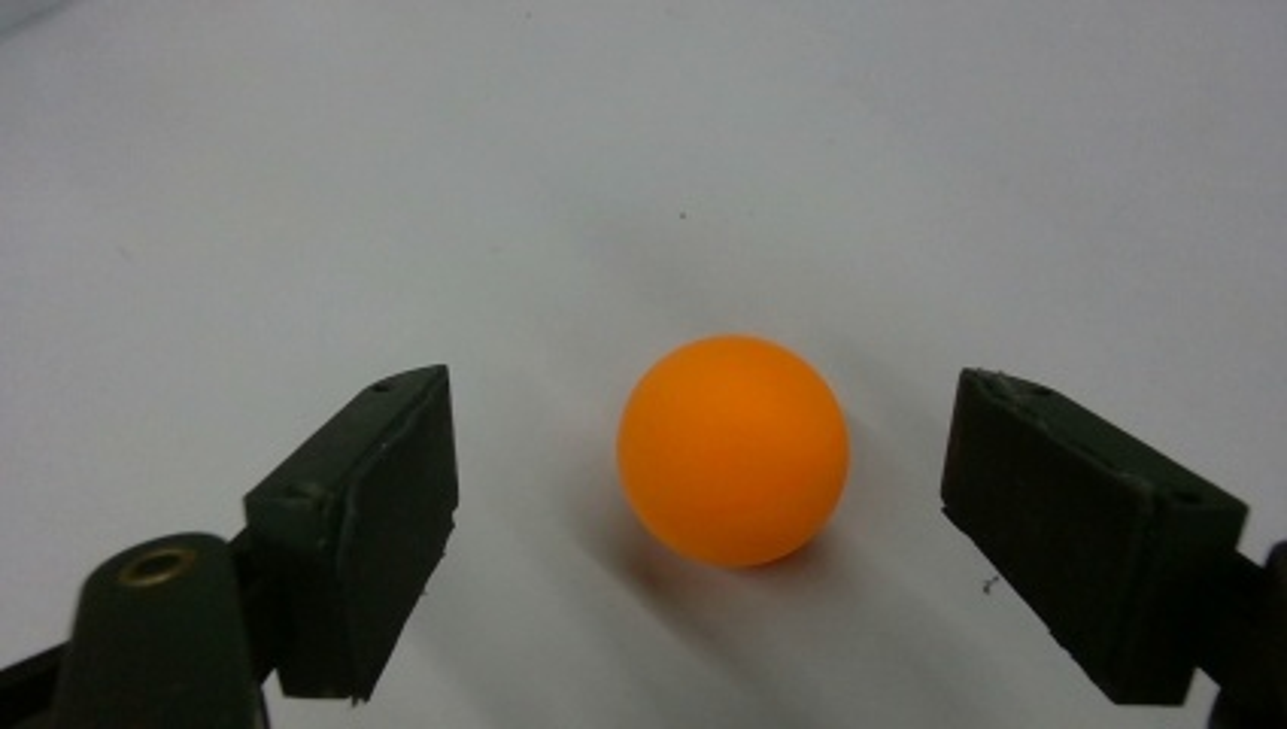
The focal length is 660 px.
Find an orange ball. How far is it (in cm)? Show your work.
Location: (730, 435)
Endpoints: (651, 369), (816, 534)
Span in pixels = √((816 - 651)² + (534 - 369)²) = 233 px
Real span ≈ 3.8 cm
Depth = focal length · real span / span in pixels = 660 · 3.8 / 233 = 10.8 cm
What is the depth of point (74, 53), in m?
0.19
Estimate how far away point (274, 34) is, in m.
0.20
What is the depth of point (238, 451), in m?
0.14
